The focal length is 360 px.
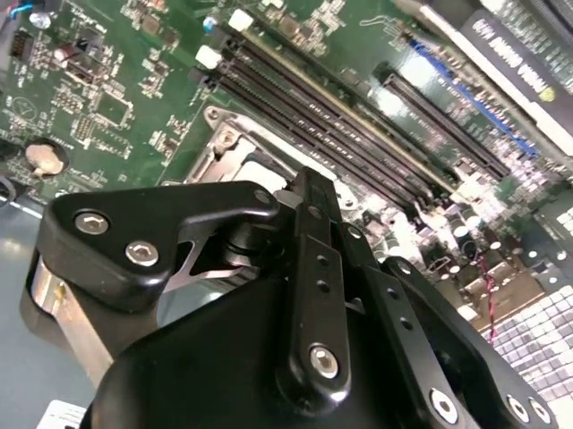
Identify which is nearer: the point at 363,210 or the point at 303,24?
the point at 303,24

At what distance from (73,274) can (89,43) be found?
0.456 feet

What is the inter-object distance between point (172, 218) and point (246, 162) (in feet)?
0.37

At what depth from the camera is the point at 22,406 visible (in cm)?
15.7

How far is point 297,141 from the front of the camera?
19.2 cm

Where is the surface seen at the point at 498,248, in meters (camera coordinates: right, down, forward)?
(0.137, 0.023, 0.227)

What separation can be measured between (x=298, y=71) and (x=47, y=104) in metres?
0.14

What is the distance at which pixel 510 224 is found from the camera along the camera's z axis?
22.1cm

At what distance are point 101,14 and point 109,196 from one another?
0.13 metres

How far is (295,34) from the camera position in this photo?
0.534 ft

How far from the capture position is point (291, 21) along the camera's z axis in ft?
0.52

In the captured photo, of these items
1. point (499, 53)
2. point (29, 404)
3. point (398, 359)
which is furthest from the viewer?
point (29, 404)

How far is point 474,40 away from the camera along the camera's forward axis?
0.10 meters

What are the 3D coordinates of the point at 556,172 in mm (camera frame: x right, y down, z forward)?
(154, -23, 200)

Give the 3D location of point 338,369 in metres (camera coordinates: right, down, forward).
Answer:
(0.010, 0.028, 0.063)

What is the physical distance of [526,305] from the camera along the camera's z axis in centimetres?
21.0

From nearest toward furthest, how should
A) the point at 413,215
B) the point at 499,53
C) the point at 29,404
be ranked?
the point at 499,53
the point at 29,404
the point at 413,215

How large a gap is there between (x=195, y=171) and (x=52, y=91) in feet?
0.27

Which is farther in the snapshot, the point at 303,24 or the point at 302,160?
the point at 302,160

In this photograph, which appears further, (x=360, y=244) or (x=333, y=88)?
(x=333, y=88)

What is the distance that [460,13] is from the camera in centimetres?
9.7

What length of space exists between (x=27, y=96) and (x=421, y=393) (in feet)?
0.73

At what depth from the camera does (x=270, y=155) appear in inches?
7.60
